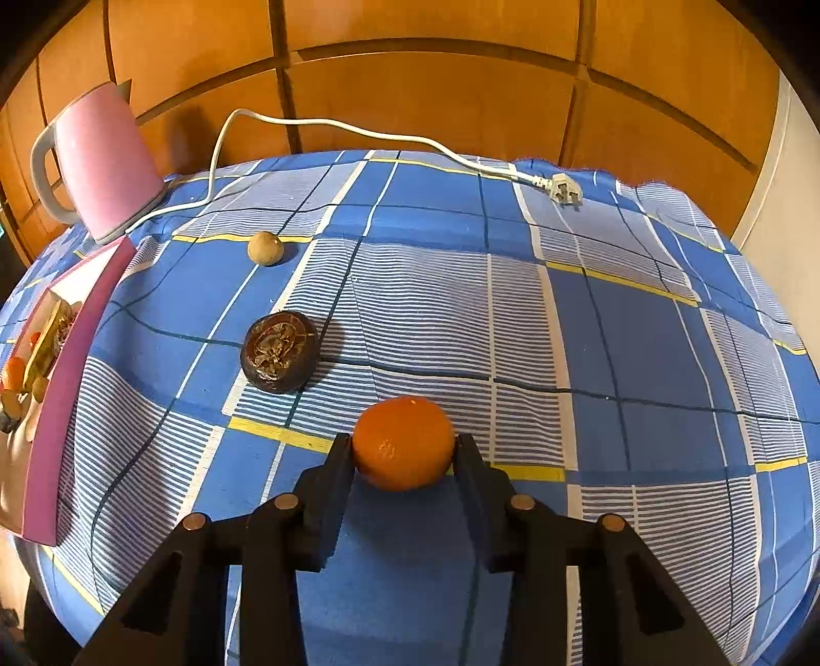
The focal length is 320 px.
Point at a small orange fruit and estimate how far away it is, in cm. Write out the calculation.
Position in the image: (403, 438)
Opposite edges: (354, 455), (453, 430)
Size in the image = √((453 - 354)² + (455 - 430)²) = 102 px
Physical size ≈ 3.6 cm
Depth = focal length · physical size / size in the image = 320 · 3.6 / 102 = 11.3 cm
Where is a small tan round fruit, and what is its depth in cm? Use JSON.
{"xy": [266, 248], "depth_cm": 20.2}
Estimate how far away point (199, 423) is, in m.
0.14
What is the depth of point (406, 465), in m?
0.10
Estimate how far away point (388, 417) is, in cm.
11.2
